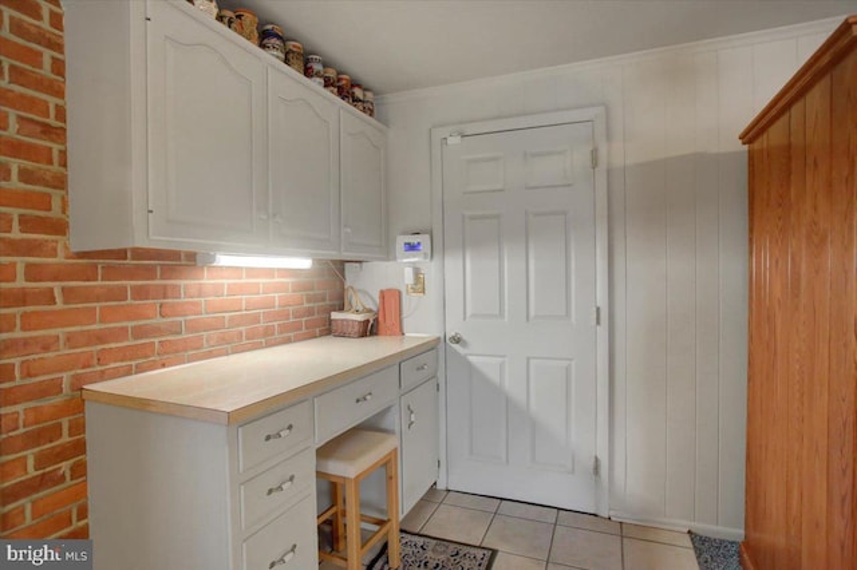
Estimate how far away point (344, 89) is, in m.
2.312
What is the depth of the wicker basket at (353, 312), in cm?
255.3
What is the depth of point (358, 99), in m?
2.431
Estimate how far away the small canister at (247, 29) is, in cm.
169.2
